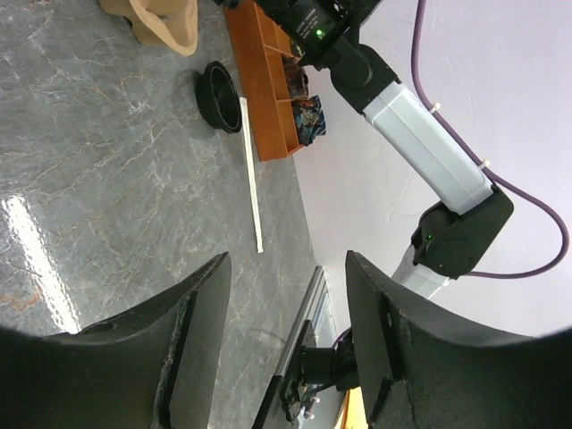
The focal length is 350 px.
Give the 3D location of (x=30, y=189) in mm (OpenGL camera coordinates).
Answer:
(-161, 17, -215)

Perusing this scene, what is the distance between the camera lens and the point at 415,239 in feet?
1.656

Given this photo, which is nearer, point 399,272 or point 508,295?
point 399,272

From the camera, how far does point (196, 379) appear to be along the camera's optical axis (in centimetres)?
9.4

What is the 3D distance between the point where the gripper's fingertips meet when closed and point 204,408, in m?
0.065

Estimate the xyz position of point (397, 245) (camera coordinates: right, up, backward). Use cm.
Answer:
(25.3, -7.0, -83.7)

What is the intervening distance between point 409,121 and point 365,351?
330mm

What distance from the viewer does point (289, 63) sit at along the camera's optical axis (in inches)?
24.28

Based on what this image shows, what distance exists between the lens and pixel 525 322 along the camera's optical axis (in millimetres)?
798

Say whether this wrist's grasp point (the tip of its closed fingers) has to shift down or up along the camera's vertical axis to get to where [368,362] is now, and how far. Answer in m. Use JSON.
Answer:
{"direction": "down", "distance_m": 0.025}

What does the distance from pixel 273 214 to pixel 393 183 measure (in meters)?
0.324

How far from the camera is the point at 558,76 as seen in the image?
0.637 meters

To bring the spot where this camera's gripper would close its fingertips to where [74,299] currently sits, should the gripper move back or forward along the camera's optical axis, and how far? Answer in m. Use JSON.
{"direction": "forward", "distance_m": 0.084}

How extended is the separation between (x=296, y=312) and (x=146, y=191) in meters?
0.436

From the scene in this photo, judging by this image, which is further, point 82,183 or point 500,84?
point 500,84

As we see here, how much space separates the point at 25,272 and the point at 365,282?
8.13 inches

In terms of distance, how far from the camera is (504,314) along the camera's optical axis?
80.5 centimetres

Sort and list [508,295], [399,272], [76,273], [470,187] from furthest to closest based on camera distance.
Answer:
[508,295]
[399,272]
[470,187]
[76,273]

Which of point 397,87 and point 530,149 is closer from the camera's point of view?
point 397,87

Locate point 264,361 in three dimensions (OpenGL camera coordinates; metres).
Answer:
(-0.039, -0.212, -0.508)

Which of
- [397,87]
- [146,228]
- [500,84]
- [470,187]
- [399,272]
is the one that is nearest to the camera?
[146,228]

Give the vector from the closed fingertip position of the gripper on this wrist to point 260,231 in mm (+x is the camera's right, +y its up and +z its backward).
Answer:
(-46, -5, -397)

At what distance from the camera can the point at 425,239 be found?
455 millimetres

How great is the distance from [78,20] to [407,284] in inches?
18.09

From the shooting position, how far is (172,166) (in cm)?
35.7

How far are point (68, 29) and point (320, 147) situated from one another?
60.1 cm

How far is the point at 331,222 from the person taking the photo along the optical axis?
2.822 feet
